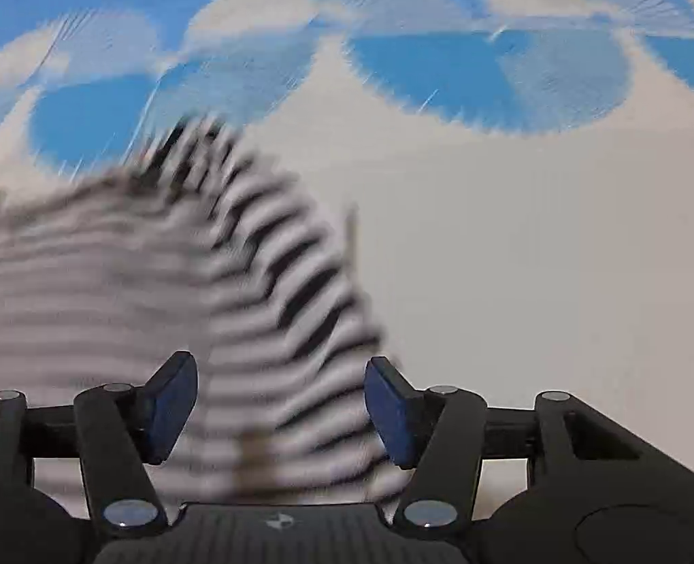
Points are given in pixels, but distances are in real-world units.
* **point-to-point distance the point at (639, 235)–the point at (551, 312):** 0.092 m
* **point-to-point distance the point at (652, 366)–the point at (674, 244):** 0.093 m
* **point-to-point distance the point at (122, 101)–the bedsheet seen at (593, 267):** 0.387 m
* **point-to-point distance the point at (440, 473)–the point at (100, 222):** 0.234 m
* **the point at (652, 366) vs the point at (639, 235) nearer:** the point at (652, 366)
* **the bedsheet seen at (593, 267) depth value:** 0.279 m
